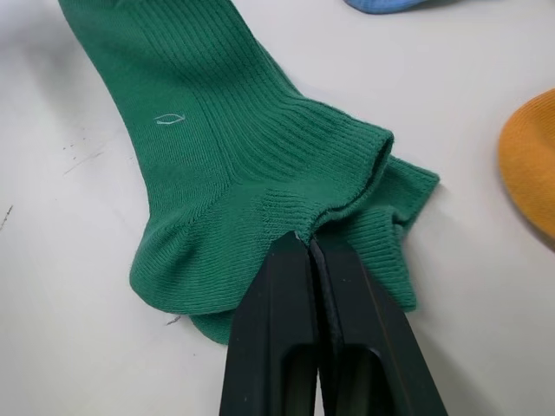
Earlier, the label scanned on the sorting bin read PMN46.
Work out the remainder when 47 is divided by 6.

5

Tell me how far into the scene the cuff located at <363, 172> sits, measured from the camera. Give it in centimeters. No need to be exact.

11

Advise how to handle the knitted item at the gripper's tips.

Pinch the fabric gently and lift slowly so the knit doesn't snag or stretch.

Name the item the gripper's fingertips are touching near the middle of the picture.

A green sock

For this image, determine the depth of point <277, 141>. Give it in centimeters. No need to be exact.

13

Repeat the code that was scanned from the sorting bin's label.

PMN46

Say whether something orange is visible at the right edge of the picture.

Yes, there is

